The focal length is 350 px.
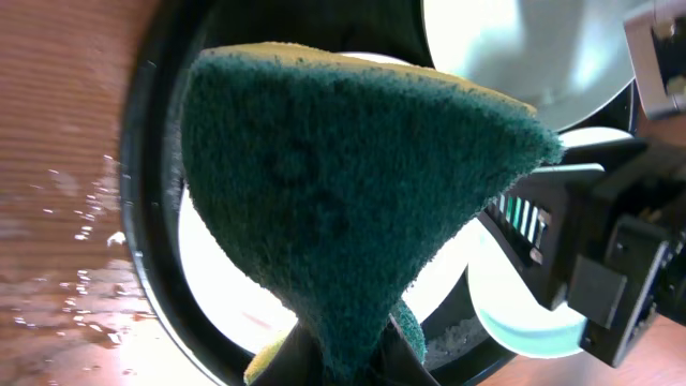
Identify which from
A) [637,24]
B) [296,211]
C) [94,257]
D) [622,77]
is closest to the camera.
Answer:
[296,211]

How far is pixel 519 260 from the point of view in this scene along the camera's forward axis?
0.168 m

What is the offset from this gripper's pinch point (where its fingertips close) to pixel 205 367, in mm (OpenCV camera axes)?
(-81, 68, 107)

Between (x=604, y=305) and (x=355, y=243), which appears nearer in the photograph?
(x=355, y=243)

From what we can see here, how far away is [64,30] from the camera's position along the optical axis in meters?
0.148

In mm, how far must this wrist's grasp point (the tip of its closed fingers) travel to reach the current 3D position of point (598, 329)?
118

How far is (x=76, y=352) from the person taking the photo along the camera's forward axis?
0.185 m

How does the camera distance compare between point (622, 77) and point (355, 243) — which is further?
point (622, 77)

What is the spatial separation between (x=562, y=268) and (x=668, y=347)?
456mm

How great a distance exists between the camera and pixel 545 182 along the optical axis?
0.147 meters

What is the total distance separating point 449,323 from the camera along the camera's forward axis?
27.1 centimetres

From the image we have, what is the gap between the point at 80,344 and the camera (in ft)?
0.606

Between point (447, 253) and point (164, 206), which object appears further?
point (447, 253)

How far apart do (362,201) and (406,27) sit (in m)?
0.173

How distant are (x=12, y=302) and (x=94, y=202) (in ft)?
0.205

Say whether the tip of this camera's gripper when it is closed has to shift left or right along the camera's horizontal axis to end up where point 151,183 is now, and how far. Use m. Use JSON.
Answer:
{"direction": "left", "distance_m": 0.096}

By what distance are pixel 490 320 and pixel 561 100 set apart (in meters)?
0.172

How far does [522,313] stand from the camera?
0.955ft

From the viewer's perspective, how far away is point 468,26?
0.209m

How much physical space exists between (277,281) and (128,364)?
19.2cm

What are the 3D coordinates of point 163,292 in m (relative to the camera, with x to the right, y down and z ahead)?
(-0.098, 0.053, 0.186)

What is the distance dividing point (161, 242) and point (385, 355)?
0.513 feet

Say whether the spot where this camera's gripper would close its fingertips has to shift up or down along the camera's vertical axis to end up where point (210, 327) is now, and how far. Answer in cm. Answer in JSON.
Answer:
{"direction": "down", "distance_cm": 4.4}

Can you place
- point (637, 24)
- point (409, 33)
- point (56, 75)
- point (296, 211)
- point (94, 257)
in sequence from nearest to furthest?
1. point (296, 211)
2. point (637, 24)
3. point (56, 75)
4. point (94, 257)
5. point (409, 33)

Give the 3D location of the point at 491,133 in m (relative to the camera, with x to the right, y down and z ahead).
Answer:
(0.026, -0.011, 0.061)

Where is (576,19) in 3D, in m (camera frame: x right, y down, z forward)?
(0.153, -0.116, 0.229)

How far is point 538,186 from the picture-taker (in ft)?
0.493
